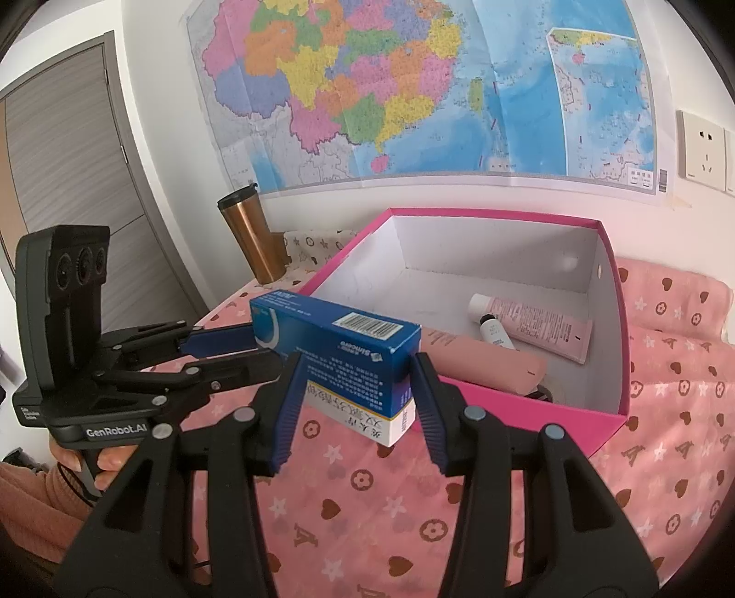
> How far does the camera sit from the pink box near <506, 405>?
13.6 cm
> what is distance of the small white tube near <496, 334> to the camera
24.4 cm
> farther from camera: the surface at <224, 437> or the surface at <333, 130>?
The surface at <333, 130>
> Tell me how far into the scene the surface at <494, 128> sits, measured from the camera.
27.5 cm
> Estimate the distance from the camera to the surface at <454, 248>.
36.9 cm
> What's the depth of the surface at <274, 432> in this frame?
7.1 cm
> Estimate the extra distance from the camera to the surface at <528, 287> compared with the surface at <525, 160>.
5.2 cm
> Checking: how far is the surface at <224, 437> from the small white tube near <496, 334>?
24.8 cm
